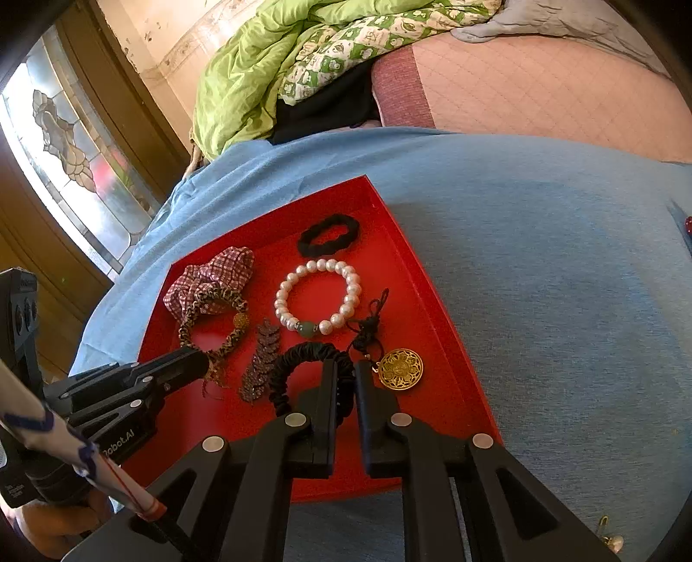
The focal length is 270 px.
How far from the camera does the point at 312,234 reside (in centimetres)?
24.4

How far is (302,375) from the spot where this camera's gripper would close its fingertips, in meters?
0.043

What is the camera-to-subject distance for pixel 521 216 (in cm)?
17.9

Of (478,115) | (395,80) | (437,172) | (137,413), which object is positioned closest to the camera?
(137,413)

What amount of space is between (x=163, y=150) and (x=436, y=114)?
1028 mm

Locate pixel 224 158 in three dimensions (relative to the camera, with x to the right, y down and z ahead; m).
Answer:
(-0.259, -0.309, 0.486)

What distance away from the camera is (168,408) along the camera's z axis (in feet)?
0.585

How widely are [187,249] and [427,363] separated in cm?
34.4

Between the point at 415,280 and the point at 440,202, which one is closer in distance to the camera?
the point at 415,280

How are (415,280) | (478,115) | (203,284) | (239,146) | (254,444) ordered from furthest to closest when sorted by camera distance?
(239,146) → (478,115) → (203,284) → (415,280) → (254,444)

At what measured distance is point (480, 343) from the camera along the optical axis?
0.445 ft

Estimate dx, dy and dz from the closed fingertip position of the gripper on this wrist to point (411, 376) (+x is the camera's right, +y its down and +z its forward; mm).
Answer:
(36, 6, 5)

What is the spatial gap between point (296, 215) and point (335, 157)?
18.7 centimetres

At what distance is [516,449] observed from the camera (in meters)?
0.093

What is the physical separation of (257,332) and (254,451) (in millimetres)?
138

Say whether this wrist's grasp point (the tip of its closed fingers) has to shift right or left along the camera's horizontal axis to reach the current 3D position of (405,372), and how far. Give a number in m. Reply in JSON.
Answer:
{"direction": "right", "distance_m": 0.034}

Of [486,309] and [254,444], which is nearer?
[254,444]

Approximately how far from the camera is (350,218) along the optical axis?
23.5cm

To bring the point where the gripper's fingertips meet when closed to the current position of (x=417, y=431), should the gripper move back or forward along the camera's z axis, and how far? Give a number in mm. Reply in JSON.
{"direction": "back", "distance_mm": 57}

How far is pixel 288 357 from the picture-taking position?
0.483 feet

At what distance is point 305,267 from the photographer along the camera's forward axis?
214 millimetres

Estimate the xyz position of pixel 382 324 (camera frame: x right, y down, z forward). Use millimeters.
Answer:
(26, 17, 165)

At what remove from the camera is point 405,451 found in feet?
0.220

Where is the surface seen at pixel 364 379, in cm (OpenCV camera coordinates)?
(0.9, 3.3, 10.4)

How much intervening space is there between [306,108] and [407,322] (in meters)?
0.511

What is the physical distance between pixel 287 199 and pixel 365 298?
0.214 meters

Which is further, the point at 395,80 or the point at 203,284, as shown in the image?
the point at 395,80
